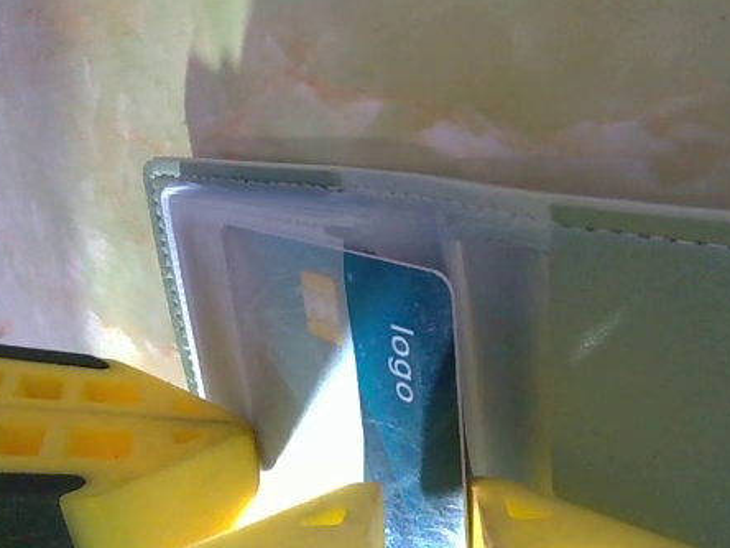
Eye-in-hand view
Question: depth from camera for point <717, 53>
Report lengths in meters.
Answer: 0.062 m

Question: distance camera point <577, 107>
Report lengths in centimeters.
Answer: 7.5 cm

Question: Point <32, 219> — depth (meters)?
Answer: 0.240 m

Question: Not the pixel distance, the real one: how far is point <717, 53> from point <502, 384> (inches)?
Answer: 2.0 in

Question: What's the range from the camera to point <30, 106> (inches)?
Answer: 8.2 in

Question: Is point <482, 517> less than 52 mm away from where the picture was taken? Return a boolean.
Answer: False

